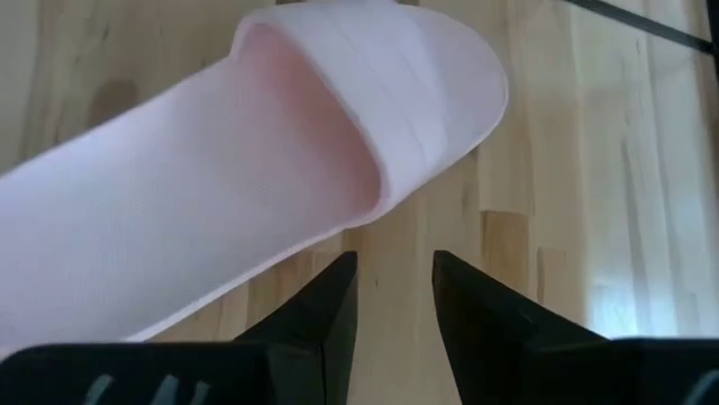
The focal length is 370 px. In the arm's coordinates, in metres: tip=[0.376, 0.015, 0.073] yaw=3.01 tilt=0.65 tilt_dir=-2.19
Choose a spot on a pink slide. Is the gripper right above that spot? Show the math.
Pink slide: at (271, 155)
Where the gripper would land: (334, 270)
Offset right in the picture ≈ -0.036 m
Offset up in the picture ≈ 0.046 m
Picture right, in the arm's axes = (cos(yaw), sin(yaw)) = (cos(3.01), sin(3.01)) = (-0.991, 0.131)
Picture up, in the arm's axes = (-sin(yaw), cos(yaw)) = (-0.131, -0.991)
Move = offset right × picture right + offset up × picture up = -0.036 × (-0.991, 0.131) + 0.046 × (-0.131, -0.991) = (0.030, -0.050) m
Target = tip + move = (0.376, 0.015) + (0.030, -0.050) = (0.406, -0.035) m
Length of the move = √(0.030² + (-0.050)²) = 0.058 m
Lined up (within 0.02 m)? 0.058 ≥ 0.02, so no
